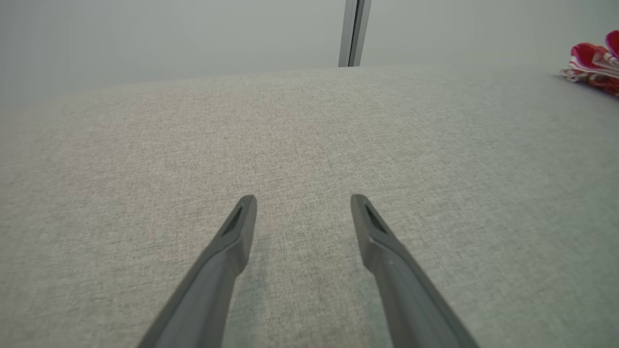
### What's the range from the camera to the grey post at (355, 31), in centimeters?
It's 58.1 cm away.

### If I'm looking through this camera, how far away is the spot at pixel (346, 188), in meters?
0.150 m, roughly.

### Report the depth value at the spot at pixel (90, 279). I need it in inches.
4.2 in.

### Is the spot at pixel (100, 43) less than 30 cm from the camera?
no

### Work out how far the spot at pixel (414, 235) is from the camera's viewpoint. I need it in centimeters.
Somewhere near 12.8 cm.

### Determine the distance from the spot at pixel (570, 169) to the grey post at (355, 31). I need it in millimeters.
That's roughly 536 mm.

